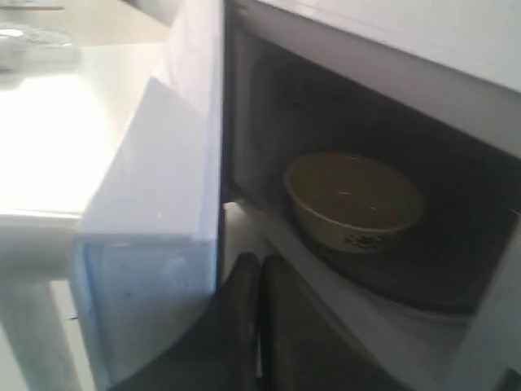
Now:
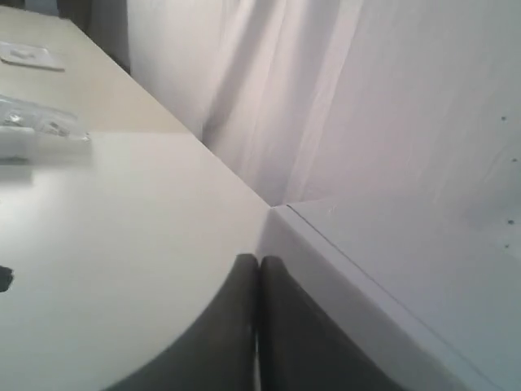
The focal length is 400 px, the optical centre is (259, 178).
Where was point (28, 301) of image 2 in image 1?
out of view
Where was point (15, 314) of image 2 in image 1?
out of view
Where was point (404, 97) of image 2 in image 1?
out of view
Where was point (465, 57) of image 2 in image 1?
out of view
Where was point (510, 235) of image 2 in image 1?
out of view
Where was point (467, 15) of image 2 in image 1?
out of view
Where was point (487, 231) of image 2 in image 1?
out of view
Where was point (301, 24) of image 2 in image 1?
out of view
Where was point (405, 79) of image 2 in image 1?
out of view
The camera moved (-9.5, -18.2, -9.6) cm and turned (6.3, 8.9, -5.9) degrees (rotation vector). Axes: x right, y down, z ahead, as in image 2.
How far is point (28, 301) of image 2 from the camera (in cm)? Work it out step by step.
Same point in image 1: out of view, so can't triangulate
Depth ≈ 57.7 cm
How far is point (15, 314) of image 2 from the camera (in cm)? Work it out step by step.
Same point in image 1: out of view, so can't triangulate
Depth ≈ 55.3 cm
